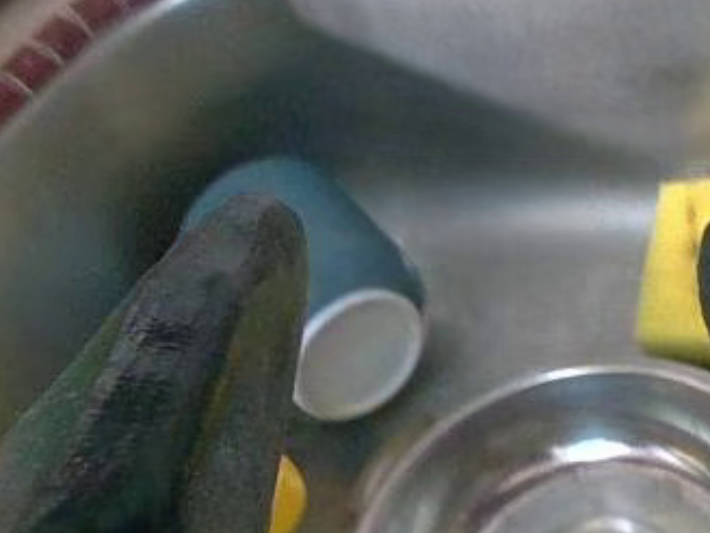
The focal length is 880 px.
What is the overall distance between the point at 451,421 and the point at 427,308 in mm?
73

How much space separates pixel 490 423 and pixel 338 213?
99 millimetres

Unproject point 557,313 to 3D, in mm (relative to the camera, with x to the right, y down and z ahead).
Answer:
(81, 18, 344)

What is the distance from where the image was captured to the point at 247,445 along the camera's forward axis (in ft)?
0.245

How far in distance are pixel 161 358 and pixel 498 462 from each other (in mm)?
259

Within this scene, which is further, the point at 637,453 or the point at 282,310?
the point at 637,453

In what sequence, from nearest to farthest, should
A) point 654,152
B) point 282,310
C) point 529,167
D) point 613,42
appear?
point 282,310 → point 613,42 → point 654,152 → point 529,167

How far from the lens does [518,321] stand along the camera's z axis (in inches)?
13.81

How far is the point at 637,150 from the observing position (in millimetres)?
323

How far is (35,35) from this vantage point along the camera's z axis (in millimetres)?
361

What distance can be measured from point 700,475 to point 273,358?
23.8cm

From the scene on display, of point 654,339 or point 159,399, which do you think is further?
point 654,339

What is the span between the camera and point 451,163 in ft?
1.233

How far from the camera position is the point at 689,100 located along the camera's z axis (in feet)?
0.959

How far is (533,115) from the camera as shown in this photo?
335 mm

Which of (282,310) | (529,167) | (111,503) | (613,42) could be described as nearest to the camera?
(111,503)

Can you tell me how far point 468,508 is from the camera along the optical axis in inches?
12.18

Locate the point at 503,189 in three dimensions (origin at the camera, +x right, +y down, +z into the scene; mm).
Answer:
(64, -33, 371)

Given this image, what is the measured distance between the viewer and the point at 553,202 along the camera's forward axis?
0.360 m

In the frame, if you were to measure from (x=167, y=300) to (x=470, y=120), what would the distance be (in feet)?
0.959

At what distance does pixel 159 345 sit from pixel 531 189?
31.0 centimetres

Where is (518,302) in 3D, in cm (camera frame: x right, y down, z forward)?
(6.8, 1.4, 35.6)

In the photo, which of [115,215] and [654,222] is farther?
[115,215]
